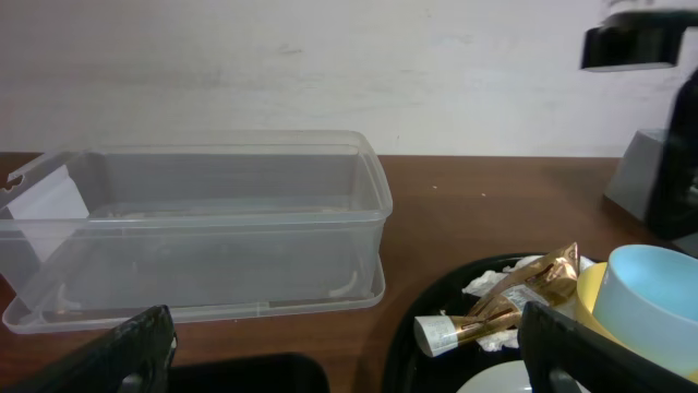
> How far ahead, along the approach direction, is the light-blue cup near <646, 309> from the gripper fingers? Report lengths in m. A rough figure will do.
0.10 metres.
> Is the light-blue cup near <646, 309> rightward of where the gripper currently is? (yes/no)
Yes
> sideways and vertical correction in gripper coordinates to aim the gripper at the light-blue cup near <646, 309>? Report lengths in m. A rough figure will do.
It's 0.19 metres right and 0.09 metres down.
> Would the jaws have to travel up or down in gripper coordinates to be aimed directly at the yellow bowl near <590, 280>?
The gripper should go down.
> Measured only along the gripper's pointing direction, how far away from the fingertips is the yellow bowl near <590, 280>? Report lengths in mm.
Looks like 166 millimetres.
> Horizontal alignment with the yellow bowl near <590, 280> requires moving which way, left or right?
Right, no doubt.
